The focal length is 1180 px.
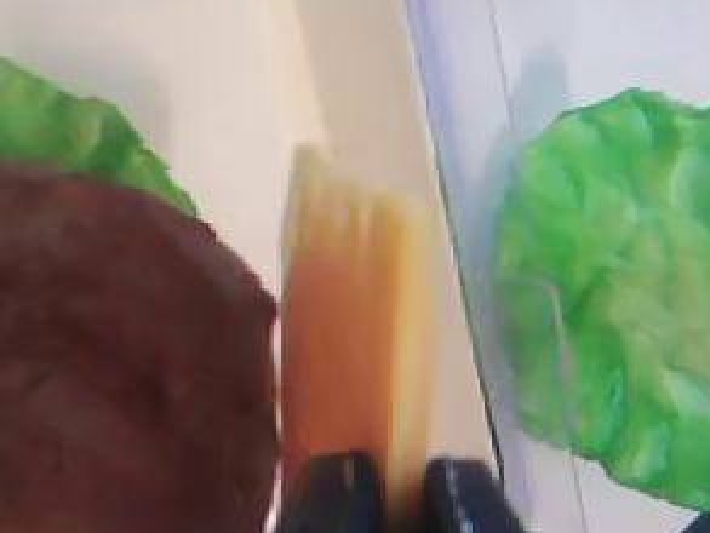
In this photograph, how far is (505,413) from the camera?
29.7 cm

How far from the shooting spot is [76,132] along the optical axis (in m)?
0.200

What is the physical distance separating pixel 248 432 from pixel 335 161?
0.080 metres

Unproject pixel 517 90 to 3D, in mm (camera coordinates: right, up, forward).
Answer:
(42, 45, 305)

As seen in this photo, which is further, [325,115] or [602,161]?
[602,161]

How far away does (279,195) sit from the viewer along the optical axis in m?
0.255

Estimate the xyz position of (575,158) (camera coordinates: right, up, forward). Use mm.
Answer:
(55, 27, 292)

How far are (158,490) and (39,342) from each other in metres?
0.033

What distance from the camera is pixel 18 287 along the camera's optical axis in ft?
0.579

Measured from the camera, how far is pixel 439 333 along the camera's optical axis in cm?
27.4

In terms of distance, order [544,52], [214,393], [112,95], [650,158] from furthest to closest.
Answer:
1. [544,52]
2. [650,158]
3. [112,95]
4. [214,393]

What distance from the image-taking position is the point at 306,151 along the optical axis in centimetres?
25.8

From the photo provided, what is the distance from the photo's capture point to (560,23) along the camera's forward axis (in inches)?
12.28

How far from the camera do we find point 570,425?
293 millimetres

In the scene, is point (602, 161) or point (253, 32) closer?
point (253, 32)

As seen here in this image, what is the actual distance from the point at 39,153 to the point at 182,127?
46 mm

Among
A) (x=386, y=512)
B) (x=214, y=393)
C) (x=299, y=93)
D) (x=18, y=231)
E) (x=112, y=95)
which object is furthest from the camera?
(x=299, y=93)

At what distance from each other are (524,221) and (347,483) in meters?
0.195

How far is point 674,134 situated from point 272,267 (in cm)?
9.7

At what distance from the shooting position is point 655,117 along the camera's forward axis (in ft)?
0.891

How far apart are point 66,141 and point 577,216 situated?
0.467 feet

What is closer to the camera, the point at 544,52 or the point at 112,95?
the point at 112,95

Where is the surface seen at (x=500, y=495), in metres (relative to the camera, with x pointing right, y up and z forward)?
(0.013, -0.021, 0.107)
